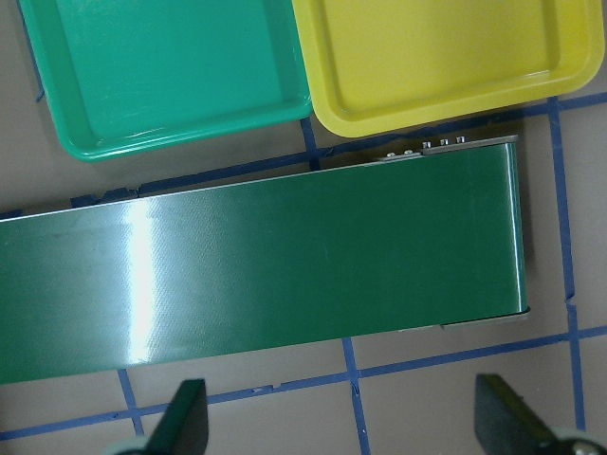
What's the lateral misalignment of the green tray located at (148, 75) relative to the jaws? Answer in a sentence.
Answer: The sideways correction needed to align the end effector with the green tray located at (148, 75) is 0.164 m to the left.
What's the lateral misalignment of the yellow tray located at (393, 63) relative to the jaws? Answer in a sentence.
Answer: The sideways correction needed to align the end effector with the yellow tray located at (393, 63) is 0.071 m to the right.
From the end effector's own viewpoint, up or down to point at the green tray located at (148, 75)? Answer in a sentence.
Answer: For the fingers to point right at the green tray located at (148, 75), the wrist-cam view says move up.
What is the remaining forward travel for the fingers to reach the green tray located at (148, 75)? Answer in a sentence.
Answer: To be level with the green tray located at (148, 75), the gripper must still advance 0.284 m.
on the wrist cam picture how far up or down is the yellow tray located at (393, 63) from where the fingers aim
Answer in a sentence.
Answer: According to the wrist camera, the yellow tray located at (393, 63) sits relative to the claw's center line at 0.184 m up.
